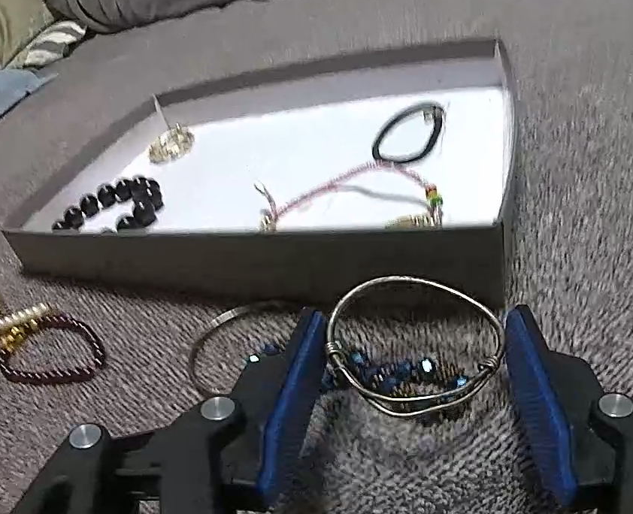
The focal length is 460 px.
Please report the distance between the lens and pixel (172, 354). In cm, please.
Its depth is about 17.4 cm.

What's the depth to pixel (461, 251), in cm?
Looks like 13.6 cm.

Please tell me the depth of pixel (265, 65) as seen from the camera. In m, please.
Approximately 0.454 m.

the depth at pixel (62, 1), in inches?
It's 37.8 in away.

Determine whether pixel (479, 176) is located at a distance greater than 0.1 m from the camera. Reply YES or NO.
YES

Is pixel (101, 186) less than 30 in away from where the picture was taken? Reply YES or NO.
YES

